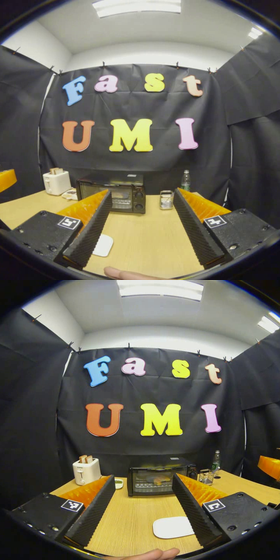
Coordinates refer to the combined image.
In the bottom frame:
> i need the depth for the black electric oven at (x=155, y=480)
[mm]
497
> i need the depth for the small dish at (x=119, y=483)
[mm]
638
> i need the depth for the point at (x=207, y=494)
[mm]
79
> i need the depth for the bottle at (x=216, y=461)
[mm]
650
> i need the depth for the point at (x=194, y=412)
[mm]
971
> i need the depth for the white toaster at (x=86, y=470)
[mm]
566
